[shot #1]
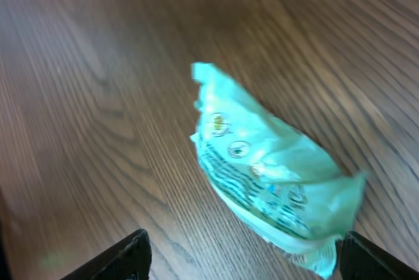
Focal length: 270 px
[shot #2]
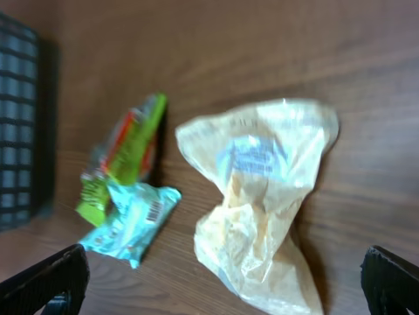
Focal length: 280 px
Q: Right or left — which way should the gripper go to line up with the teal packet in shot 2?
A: left
